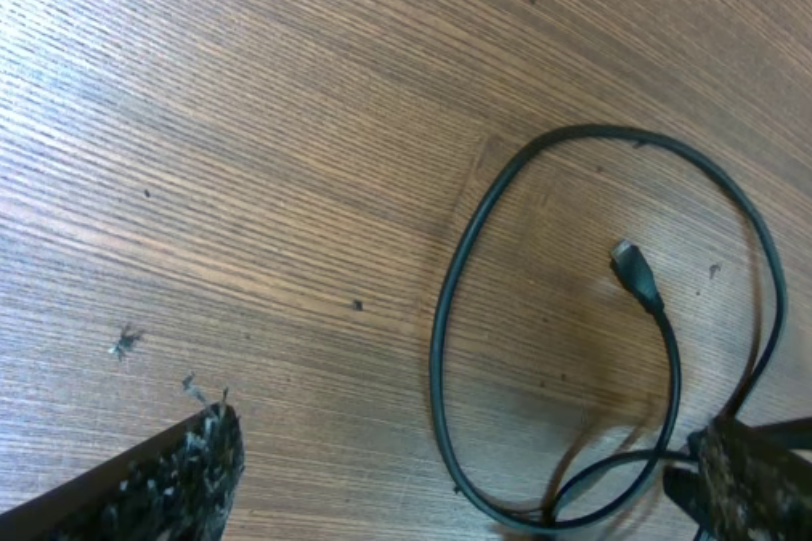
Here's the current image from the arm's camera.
Looking down from my wrist, is the plug near column 629, row 265 off to my left? (Y/N)
=> N.
The plug near column 629, row 265 — how far ahead of the fingertips along the approach axis?
=> 0.158 m.
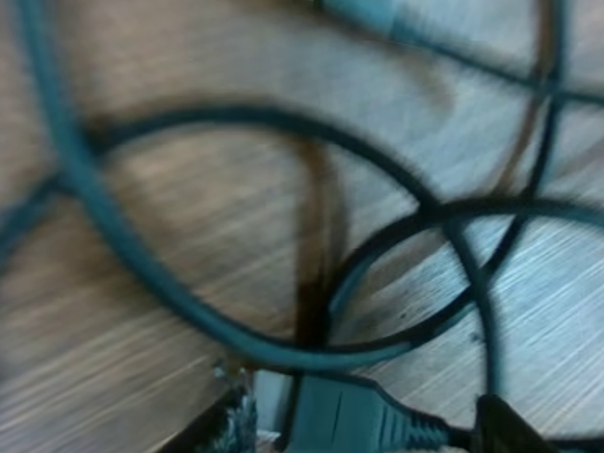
The plug near column 335, row 416 — how far ahead of the fingertips along the approach axis?
=> 0.028 m.
